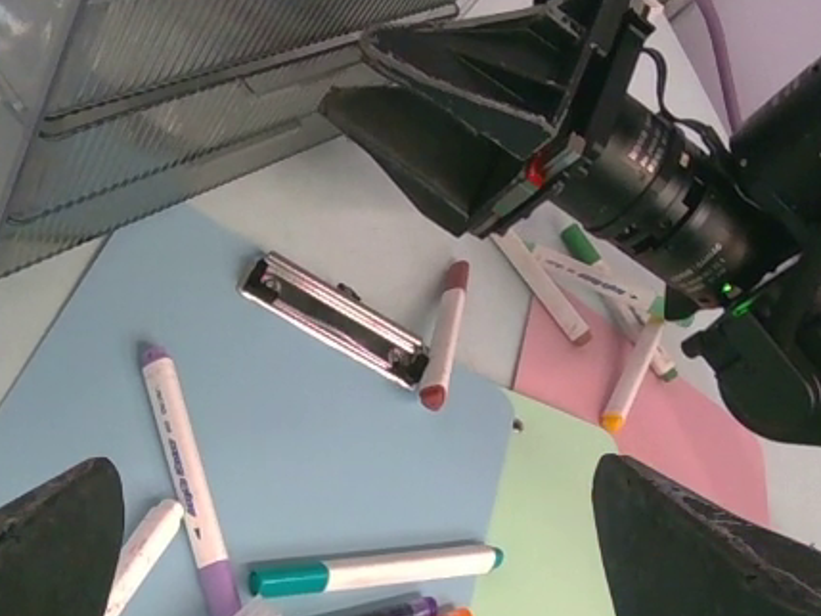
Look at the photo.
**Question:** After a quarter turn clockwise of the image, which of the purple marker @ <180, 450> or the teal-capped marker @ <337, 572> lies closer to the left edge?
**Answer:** the teal-capped marker

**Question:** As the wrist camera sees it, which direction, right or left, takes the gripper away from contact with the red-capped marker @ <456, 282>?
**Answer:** left

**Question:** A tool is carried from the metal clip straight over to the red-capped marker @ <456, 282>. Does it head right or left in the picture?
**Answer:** right

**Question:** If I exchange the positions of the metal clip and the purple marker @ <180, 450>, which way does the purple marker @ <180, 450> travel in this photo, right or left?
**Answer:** right

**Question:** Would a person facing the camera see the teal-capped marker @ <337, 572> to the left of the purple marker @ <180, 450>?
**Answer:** yes

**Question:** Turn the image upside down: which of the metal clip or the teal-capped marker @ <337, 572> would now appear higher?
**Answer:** the teal-capped marker

